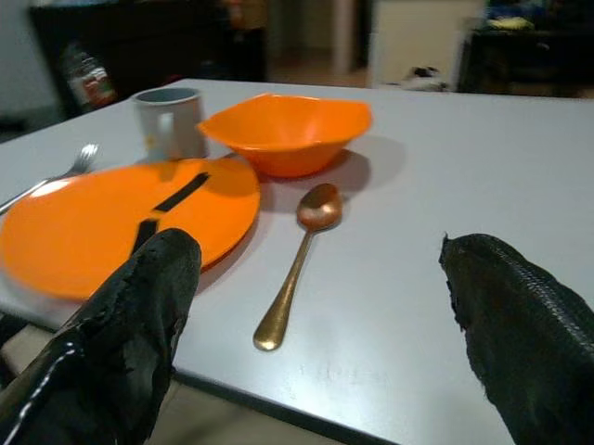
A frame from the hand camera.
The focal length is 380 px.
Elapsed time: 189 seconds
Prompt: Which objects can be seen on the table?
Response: A plate, a bowl, a mug, a fork and a spoon can be seen on the table.

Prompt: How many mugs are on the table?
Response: There is one mug on the table.

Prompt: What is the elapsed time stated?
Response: 189 seconds

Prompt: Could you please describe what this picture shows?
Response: The picture shows a light-coloured table set with orange and metallic tableware, viewed between two black gripper fingers in an indoor room.

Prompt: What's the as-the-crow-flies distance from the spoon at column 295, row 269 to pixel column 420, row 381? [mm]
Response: 120

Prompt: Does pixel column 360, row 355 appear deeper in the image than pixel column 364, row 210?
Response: No

